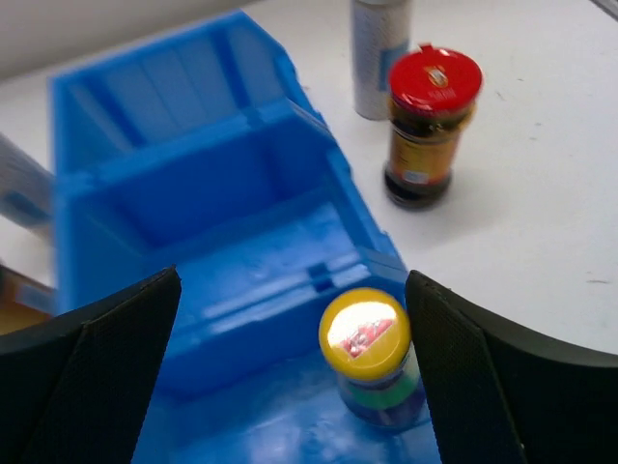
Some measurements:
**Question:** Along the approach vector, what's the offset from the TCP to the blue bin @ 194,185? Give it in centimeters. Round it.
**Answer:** About 16 centimeters, forward only.

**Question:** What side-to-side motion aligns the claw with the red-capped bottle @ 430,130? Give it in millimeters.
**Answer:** 95 millimeters right, more or less.

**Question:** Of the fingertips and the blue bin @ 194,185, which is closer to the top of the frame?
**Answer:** The blue bin @ 194,185 is nearer the top of the frame than the fingertips.

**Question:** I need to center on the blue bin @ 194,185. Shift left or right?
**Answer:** The answer is left.

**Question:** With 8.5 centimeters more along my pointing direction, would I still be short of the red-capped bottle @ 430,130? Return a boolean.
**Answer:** true

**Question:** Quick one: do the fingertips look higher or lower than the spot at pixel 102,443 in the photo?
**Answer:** In the photo, the fingertips appear higher than the spot at pixel 102,443.

